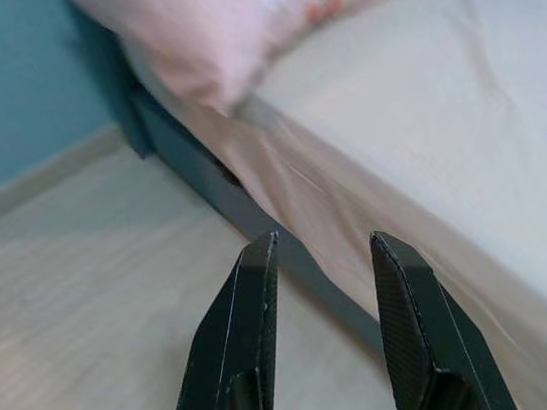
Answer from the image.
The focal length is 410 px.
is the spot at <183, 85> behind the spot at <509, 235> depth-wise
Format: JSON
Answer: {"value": true}
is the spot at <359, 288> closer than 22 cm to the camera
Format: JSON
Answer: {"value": false}
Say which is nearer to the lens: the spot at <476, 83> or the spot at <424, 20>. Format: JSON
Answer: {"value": "spot at <476, 83>"}
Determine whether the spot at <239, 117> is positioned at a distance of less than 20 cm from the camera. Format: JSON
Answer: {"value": false}
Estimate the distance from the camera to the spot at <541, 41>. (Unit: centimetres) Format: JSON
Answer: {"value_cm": 58.4}
